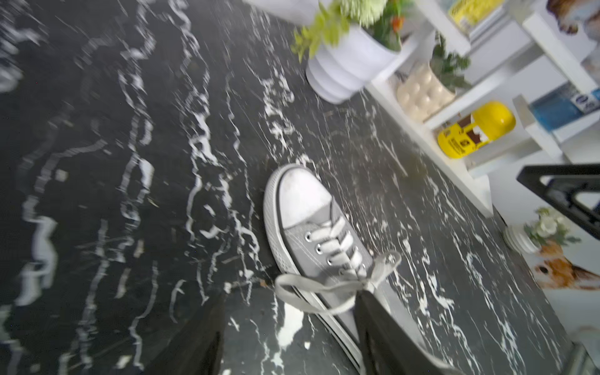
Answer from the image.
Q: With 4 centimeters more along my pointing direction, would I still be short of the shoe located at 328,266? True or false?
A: True
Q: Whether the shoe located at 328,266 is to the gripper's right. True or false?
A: True
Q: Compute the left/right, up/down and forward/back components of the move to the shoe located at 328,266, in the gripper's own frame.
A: 3.2 centimeters to the right / 6.6 centimeters down / 7.9 centimeters forward
